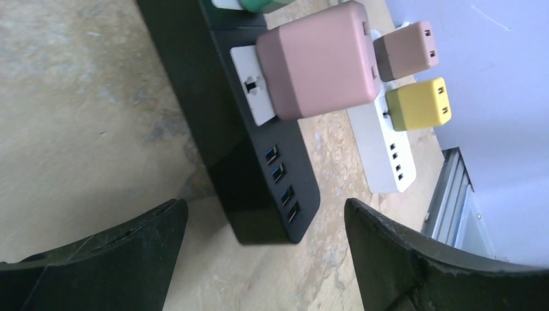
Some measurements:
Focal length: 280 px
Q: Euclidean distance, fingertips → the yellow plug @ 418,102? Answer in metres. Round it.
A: 0.18 meters
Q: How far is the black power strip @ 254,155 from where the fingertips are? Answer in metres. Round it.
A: 0.03 meters
